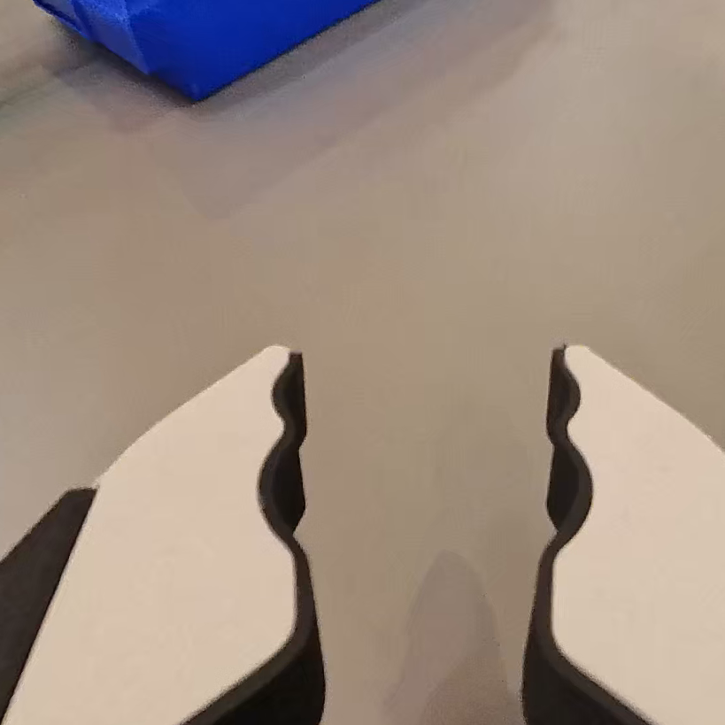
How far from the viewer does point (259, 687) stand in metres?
0.07

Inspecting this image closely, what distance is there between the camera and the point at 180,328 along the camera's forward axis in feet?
0.92

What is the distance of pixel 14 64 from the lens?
1.541ft

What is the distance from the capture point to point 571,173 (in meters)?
0.29

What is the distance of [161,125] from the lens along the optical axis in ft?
1.26

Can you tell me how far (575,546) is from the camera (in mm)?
80

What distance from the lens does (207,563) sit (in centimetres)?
8.1

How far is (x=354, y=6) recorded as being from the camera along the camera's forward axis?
416 millimetres
